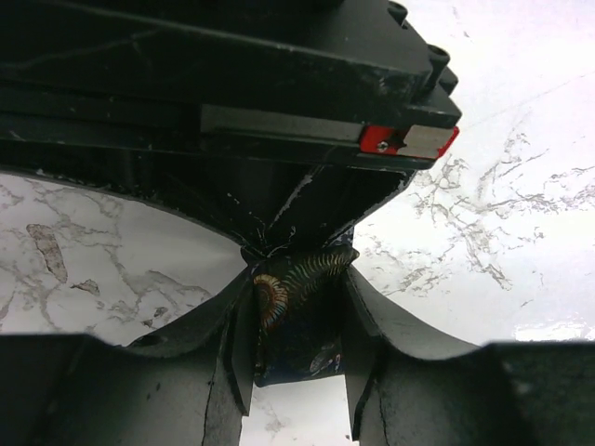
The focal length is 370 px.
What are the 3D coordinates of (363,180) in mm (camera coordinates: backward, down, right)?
(-98, -12, 16)

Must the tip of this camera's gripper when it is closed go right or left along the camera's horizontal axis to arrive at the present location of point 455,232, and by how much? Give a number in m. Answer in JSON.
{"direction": "right", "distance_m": 0.072}

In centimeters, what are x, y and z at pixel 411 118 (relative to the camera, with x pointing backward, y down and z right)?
(-6.4, -1.9, 1.9)

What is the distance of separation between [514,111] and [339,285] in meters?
0.112

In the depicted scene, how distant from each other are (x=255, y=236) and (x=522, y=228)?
133 mm

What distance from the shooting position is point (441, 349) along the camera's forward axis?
2.58 inches

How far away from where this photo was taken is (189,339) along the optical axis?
7.5 centimetres

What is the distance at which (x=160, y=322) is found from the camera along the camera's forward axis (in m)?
0.162

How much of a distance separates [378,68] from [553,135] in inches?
5.91

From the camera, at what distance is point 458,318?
0.180 meters

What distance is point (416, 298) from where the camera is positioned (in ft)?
0.572

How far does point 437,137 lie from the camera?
0.070m

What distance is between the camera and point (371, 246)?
166 mm

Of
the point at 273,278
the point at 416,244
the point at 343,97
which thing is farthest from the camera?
the point at 416,244

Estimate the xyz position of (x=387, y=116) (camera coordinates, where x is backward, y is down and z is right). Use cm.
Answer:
(-6.3, -1.9, 1.5)

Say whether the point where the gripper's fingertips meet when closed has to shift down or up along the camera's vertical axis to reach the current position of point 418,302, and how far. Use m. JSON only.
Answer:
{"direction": "down", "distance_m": 0.019}

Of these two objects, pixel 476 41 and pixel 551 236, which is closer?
pixel 476 41

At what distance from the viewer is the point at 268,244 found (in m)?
0.119

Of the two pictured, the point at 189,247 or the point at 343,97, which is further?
the point at 189,247

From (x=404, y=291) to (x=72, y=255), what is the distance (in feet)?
0.482

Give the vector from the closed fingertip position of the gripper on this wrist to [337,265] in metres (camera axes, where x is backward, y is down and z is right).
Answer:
(0.021, -0.004, 0.014)

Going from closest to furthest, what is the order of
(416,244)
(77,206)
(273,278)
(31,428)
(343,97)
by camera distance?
(31,428), (343,97), (273,278), (77,206), (416,244)

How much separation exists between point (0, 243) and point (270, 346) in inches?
4.63

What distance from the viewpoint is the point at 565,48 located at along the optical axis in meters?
0.156

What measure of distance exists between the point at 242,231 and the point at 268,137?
0.048m

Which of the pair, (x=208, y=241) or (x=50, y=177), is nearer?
(x=50, y=177)

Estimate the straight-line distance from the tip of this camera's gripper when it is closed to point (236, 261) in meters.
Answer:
0.029
